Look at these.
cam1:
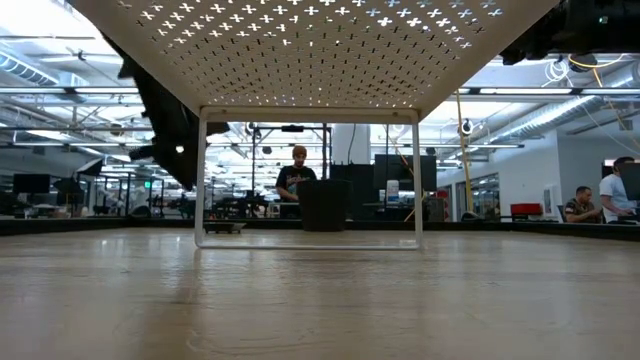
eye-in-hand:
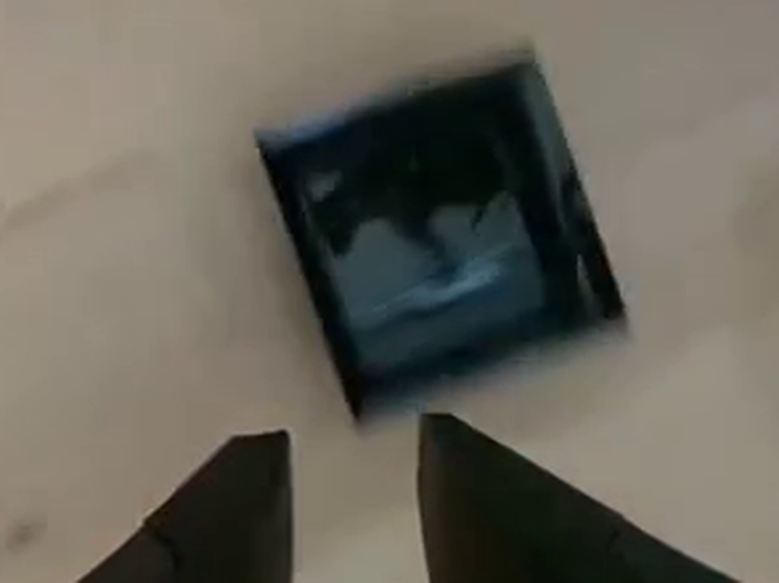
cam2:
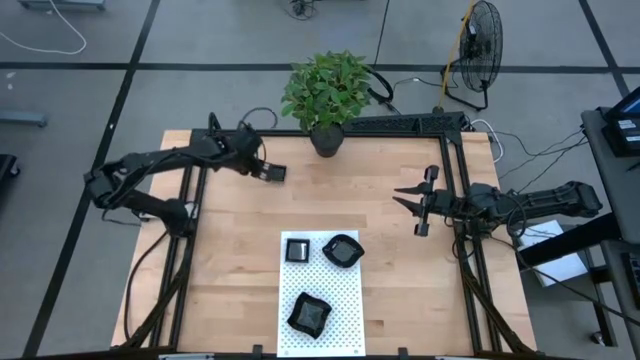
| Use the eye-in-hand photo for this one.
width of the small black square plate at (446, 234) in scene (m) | 0.063 |
